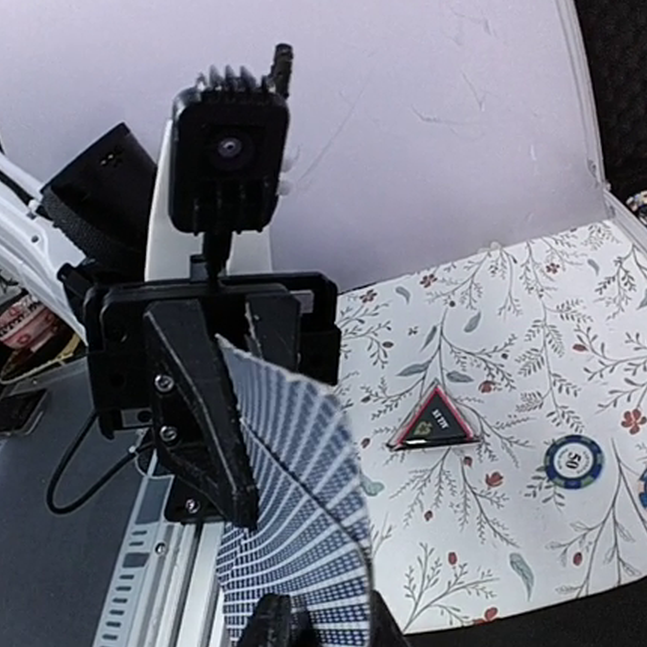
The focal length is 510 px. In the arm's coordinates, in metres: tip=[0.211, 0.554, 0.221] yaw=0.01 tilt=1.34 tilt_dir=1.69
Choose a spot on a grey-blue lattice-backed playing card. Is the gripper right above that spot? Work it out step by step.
Grey-blue lattice-backed playing card: at (304, 554)
Where the gripper would land: (318, 610)
Gap right in the picture ~ 0.006 m, ignoring height (the point only appears left of the landing spot because of the viewpoint)
Gap up in the picture ~ 0.003 m
Picture right, in the arm's axes = (cos(yaw), sin(yaw)) = (cos(0.01), sin(0.01)) = (1.000, 0.010)
Picture up, in the arm's axes = (-sin(yaw), cos(yaw)) = (-0.010, 1.000)
Move = gap right * picture right + gap up * picture up = 0.006 * (1.000, 0.010) + 0.003 * (-0.010, 1.000) = (0.006, 0.003) m
New position = tip + move = (0.211, 0.554) + (0.006, 0.003) = (0.217, 0.557) m
Distance to move = sqrt(0.006**2 + 0.003**2) = 0.007 m
Lined up (within 0.02 m)? 0.007 < 0.02, so yes
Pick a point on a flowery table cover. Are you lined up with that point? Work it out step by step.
Flowery table cover: at (552, 337)
Where the gripper would land: (318, 610)
Gap right in the picture ~ 0.117 m
Gap up in the picture ~ 0.255 m
Picture right, in the arm's axes = (cos(yaw), sin(yaw)) = (cos(0.01), sin(0.01)) = (1.000, 0.010)
Picture up, in the arm's axes = (-sin(yaw), cos(yaw)) = (-0.010, 1.000)
Move = gap right * picture right + gap up * picture up = 0.117 * (1.000, 0.010) + 0.255 * (-0.010, 1.000) = (0.114, 0.256) m
New position = tip + move = (0.211, 0.554) + (0.114, 0.256) = (0.325, 0.810) m
Distance to move = sqrt(0.114**2 + 0.256**2) = 0.280 m
Lined up (within 0.02 m)? 0.280 >= 0.02, so no
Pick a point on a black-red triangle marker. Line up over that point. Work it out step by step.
Black-red triangle marker: at (435, 426)
Where the gripper would land: (318, 610)
Gap right in the picture ~ 0.006 m
Gap up in the picture ~ 0.205 m
Picture right, in the arm's axes = (cos(yaw), sin(yaw)) = (cos(0.01), sin(0.01)) = (1.000, 0.010)
Picture up, in the arm's axes = (-sin(yaw), cos(yaw)) = (-0.010, 1.000)
Move = gap right * picture right + gap up * picture up = 0.006 * (1.000, 0.010) + 0.205 * (-0.010, 1.000) = (0.004, 0.205) m
New position = tip + move = (0.211, 0.554) + (0.004, 0.205) = (0.215, 0.759) m
Distance to move = sqrt(0.004**2 + 0.205**2) = 0.205 m
Lined up before moving (within 0.02 m)? 0.205 >= 0.02, so no
